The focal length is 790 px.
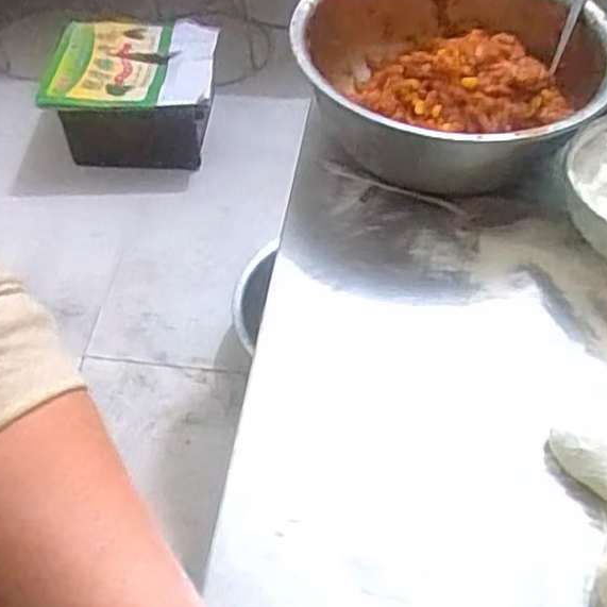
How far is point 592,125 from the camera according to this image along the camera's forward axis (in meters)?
0.575

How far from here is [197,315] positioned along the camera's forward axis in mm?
1475

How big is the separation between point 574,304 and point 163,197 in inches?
50.76

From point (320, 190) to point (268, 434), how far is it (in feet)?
0.700

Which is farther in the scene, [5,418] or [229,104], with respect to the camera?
[229,104]

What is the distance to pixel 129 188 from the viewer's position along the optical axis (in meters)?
1.731

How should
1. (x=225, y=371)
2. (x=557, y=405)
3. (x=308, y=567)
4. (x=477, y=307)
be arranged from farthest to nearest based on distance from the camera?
(x=225, y=371), (x=477, y=307), (x=557, y=405), (x=308, y=567)

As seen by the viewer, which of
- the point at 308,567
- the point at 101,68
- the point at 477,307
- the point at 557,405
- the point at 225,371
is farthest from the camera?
the point at 101,68

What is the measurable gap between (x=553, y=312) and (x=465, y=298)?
6.0cm

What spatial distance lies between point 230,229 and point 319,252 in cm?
107.7

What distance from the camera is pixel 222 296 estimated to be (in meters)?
1.498

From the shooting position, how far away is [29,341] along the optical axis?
29.9 cm

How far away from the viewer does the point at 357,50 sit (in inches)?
28.19

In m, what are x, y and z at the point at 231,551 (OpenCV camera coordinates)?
(-0.040, 0.136, 0.434)

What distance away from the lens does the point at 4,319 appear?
0.298 m

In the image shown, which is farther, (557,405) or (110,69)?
(110,69)

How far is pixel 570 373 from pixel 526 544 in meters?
0.116

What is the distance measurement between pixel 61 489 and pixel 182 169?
155.3 cm

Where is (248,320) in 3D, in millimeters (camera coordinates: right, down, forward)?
(-96, 30, 1380)

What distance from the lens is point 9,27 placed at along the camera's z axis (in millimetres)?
1853

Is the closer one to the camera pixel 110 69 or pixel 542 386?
pixel 542 386

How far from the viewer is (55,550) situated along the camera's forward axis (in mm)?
265

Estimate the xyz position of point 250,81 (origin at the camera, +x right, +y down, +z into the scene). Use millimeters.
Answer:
(-125, -525, 1874)
